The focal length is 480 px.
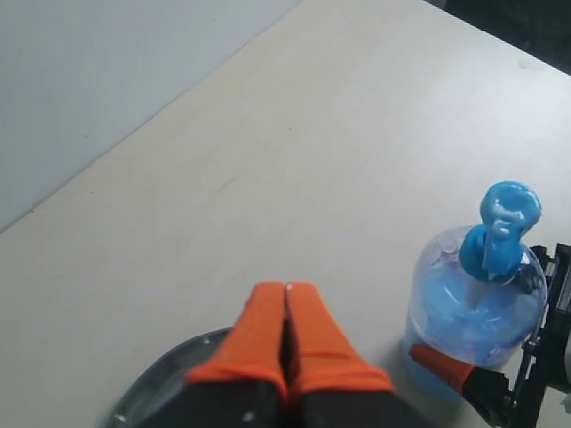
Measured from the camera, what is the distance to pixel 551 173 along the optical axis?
620 mm

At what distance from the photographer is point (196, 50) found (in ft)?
1.979

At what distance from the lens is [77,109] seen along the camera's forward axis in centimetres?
50.3

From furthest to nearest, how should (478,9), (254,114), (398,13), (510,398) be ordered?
(478,9) > (398,13) > (254,114) > (510,398)

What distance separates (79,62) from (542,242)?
1.769 feet

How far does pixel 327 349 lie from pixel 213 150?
0.534 m

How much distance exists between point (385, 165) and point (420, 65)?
0.195 metres

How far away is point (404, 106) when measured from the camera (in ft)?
2.162

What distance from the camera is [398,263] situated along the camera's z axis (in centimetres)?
54.3

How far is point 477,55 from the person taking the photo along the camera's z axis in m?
0.719

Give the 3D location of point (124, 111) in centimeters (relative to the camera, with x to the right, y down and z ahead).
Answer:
(-18.9, -12.0, 56.6)

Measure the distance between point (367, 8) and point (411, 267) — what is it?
17.24 inches

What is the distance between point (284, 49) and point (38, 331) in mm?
477

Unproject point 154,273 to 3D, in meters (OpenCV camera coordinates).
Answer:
(-0.139, 0.062, 0.519)

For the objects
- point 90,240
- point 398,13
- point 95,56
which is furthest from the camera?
point 398,13

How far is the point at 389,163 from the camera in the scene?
2.001 feet

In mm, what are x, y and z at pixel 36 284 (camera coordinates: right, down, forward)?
(-255, 72, 504)

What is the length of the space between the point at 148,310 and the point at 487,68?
575mm

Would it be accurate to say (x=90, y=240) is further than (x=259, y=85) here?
No

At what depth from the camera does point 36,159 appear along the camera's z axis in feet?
1.649

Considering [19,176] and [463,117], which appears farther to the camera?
[463,117]

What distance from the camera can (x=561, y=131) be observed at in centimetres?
65.7

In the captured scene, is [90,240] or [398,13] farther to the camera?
[398,13]
